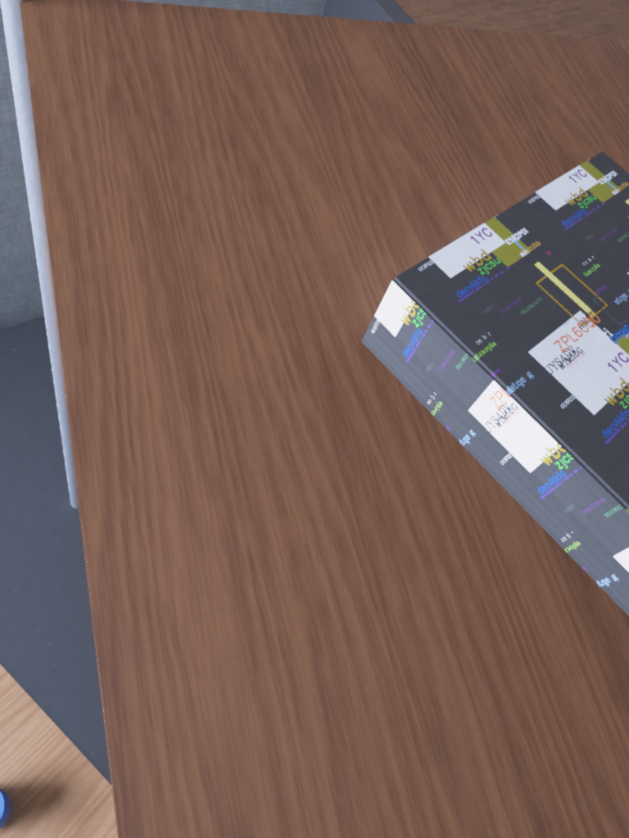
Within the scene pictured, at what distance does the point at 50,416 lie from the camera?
74.7 cm

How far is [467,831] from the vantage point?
0.166 m

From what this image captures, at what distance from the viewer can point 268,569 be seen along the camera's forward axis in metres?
0.186

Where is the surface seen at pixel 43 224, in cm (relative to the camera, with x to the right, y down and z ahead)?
(-14.3, -10.3, 37.3)

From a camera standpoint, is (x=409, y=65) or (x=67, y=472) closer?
(x=409, y=65)

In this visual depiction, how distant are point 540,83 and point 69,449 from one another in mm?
448

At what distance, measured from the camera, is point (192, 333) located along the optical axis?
0.711 ft

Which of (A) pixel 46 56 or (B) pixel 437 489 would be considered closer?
(B) pixel 437 489

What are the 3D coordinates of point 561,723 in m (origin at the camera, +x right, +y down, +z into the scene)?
(0.064, 0.079, 0.184)

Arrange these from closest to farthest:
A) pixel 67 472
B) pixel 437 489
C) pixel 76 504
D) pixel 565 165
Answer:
pixel 437 489 < pixel 565 165 < pixel 67 472 < pixel 76 504

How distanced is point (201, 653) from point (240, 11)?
0.268 metres

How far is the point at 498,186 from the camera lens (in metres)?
0.288

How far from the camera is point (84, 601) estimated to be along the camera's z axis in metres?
0.664

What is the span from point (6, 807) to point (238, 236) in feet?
1.715

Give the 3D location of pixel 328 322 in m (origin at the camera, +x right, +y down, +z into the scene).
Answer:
(0.004, -0.032, 0.232)

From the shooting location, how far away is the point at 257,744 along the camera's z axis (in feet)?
0.540

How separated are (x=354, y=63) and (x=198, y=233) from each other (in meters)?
0.128

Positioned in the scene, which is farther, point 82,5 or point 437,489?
point 82,5

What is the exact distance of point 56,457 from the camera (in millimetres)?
727

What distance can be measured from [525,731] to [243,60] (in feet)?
0.865

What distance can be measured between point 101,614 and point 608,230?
199 mm

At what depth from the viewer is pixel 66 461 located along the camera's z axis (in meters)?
0.618

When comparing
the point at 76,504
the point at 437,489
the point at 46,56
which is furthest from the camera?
the point at 76,504
